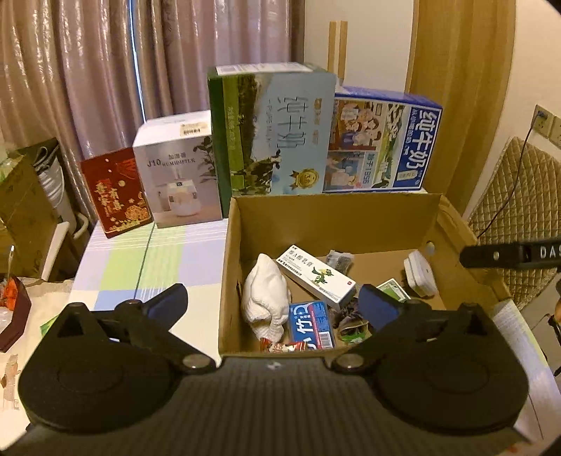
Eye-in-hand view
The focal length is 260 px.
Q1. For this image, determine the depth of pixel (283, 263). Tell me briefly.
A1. The range from the camera to pixel (283, 263) is 385 mm.

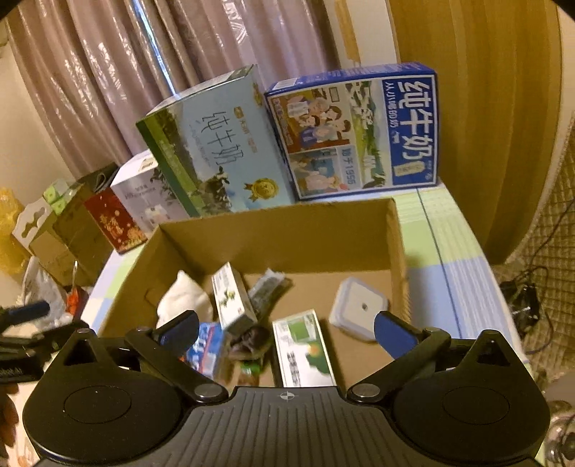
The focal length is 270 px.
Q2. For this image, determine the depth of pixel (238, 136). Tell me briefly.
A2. The range from the camera to pixel (238, 136) is 386 mm.

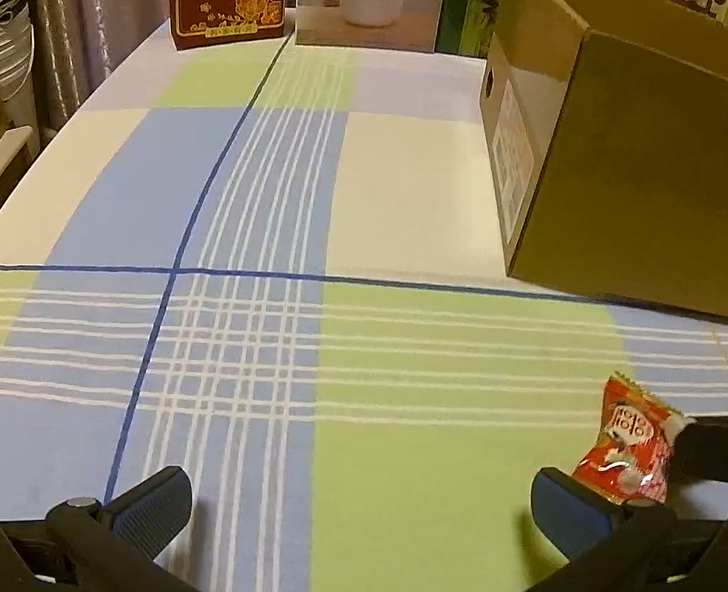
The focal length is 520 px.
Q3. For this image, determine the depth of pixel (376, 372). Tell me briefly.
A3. The range from the camera to pixel (376, 372) is 205 mm.

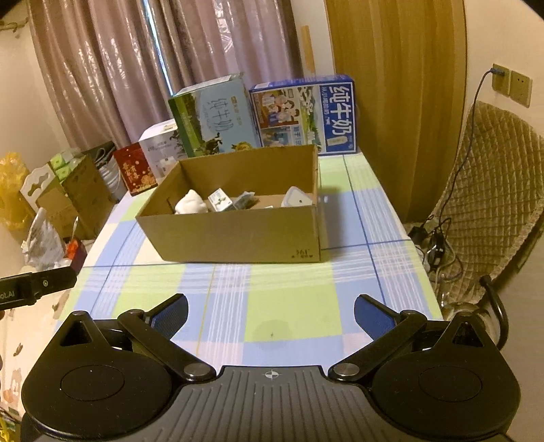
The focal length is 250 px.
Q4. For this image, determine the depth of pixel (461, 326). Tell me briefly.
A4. The range from the camera to pixel (461, 326) is 68 mm.

